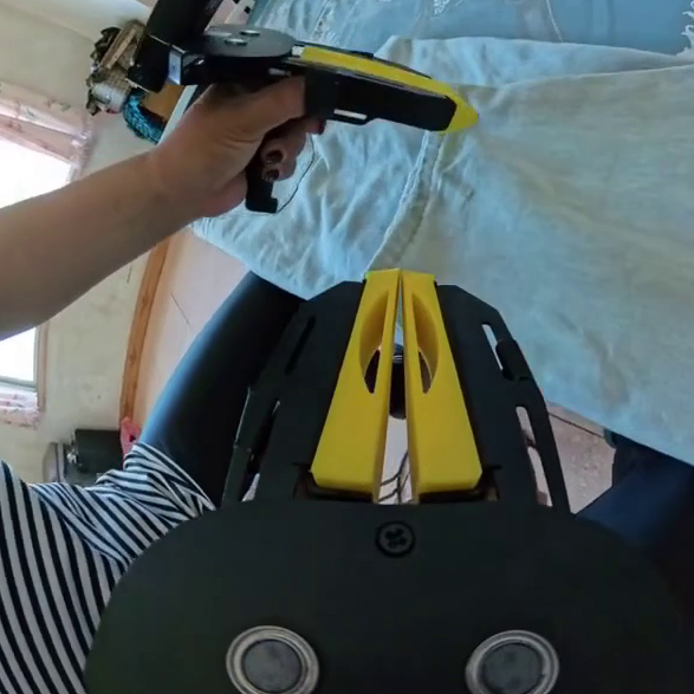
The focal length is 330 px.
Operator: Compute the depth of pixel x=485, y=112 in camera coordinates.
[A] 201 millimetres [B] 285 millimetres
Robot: B
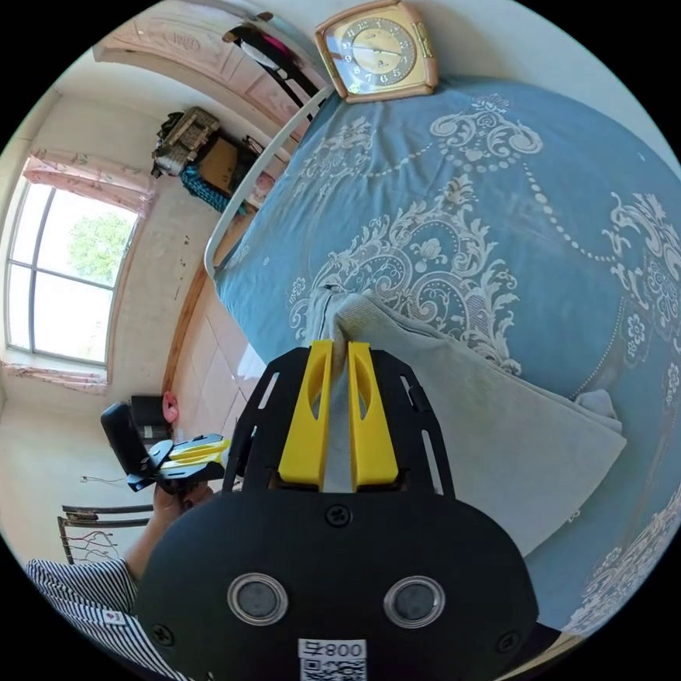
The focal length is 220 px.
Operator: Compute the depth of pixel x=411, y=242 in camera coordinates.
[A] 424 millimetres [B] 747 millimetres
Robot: A
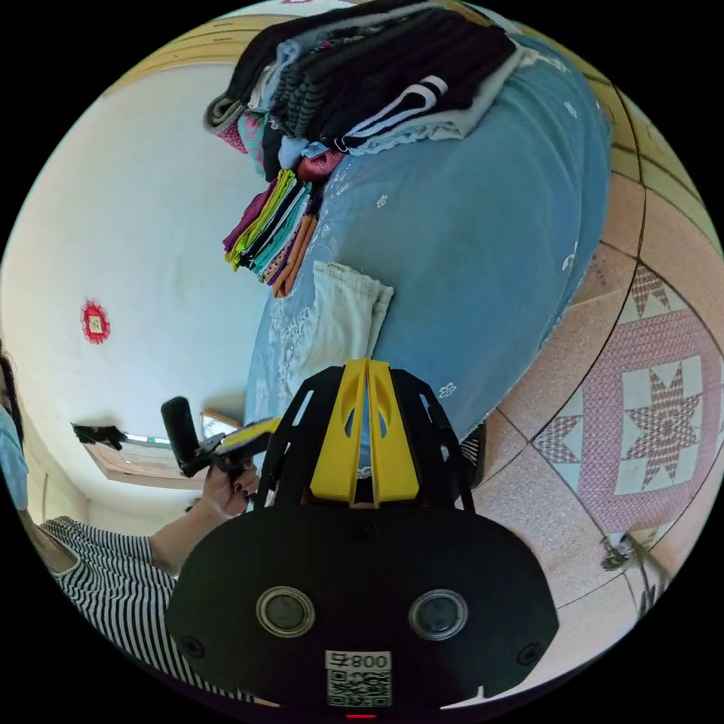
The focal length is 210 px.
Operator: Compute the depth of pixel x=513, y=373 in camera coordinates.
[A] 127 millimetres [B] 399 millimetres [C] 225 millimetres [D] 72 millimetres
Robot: B
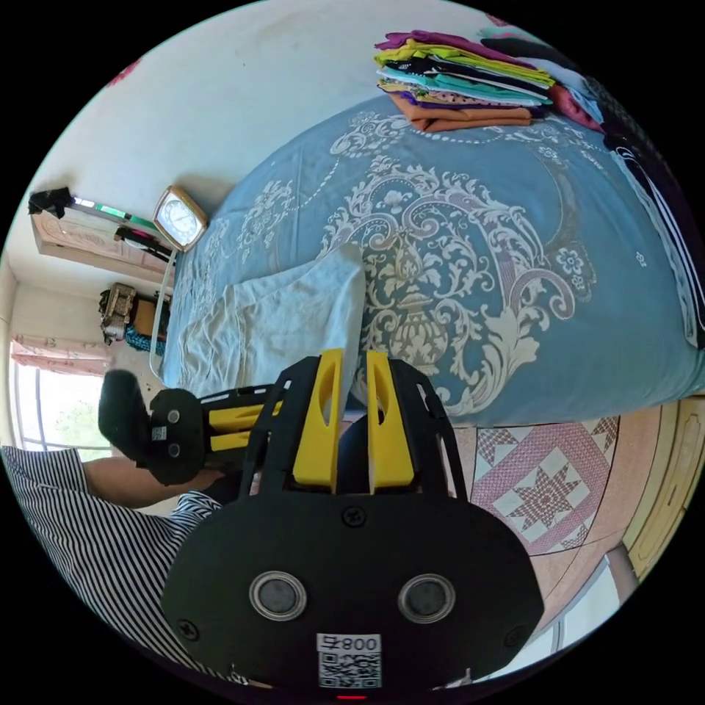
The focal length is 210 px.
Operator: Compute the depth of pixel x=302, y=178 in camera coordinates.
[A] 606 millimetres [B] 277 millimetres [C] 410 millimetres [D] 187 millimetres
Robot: A
